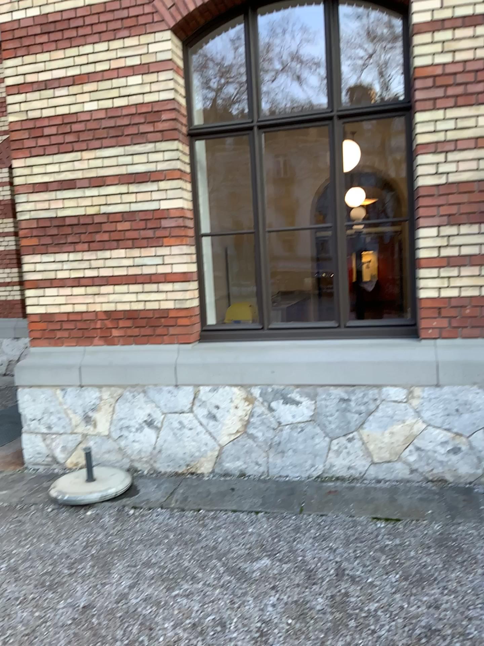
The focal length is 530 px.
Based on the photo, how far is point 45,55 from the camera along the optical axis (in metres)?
4.23

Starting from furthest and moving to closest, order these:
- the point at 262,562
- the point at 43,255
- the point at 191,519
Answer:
the point at 43,255
the point at 191,519
the point at 262,562

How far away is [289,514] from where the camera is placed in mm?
3455

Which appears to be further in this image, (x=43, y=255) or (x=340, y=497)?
(x=43, y=255)

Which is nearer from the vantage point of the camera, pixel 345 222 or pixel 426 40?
pixel 426 40

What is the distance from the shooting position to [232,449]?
4078mm

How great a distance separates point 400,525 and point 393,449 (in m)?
0.69

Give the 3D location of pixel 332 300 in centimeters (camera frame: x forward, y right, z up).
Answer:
(417, 72, 12)

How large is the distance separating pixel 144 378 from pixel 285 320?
1.20m

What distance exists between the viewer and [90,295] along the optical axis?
171 inches

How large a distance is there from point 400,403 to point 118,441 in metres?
2.22

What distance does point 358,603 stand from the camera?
2.51 meters

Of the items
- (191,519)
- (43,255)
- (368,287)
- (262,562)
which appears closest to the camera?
(262,562)

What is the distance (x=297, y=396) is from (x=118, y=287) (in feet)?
5.45

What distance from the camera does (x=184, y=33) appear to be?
13.2 feet

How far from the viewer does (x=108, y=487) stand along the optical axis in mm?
3883

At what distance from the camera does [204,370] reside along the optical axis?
4074mm

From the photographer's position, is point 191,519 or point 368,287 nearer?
point 191,519

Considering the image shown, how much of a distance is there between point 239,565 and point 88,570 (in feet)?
2.74

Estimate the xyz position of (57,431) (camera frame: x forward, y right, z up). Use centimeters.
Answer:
(441, -151, -96)

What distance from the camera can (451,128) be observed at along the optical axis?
3.60 metres

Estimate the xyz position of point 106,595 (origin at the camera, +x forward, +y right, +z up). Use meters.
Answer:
(2.70, -0.68, -1.42)

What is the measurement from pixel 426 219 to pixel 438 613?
7.96 ft
